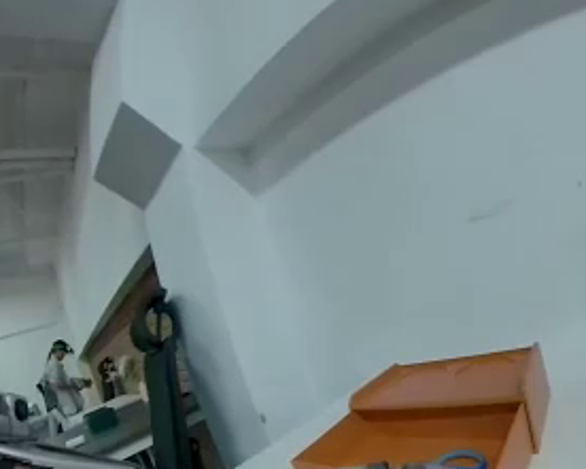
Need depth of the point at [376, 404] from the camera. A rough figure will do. The point at [376, 404] sits about 41 cm away.
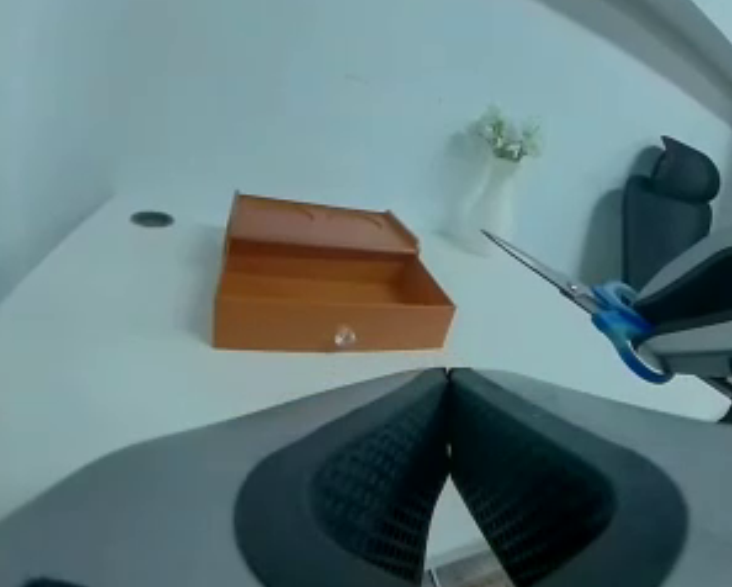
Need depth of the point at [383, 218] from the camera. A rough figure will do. The point at [383, 218] sits about 63 cm away.
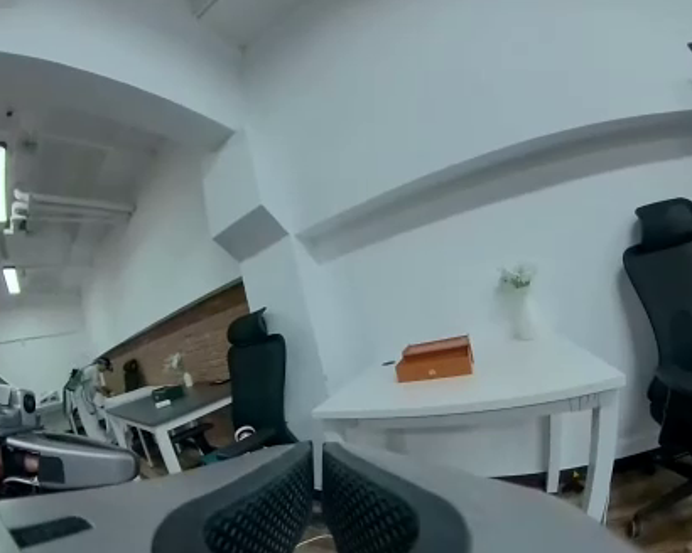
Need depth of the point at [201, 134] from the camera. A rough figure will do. The point at [201, 134] sits about 135 cm away.
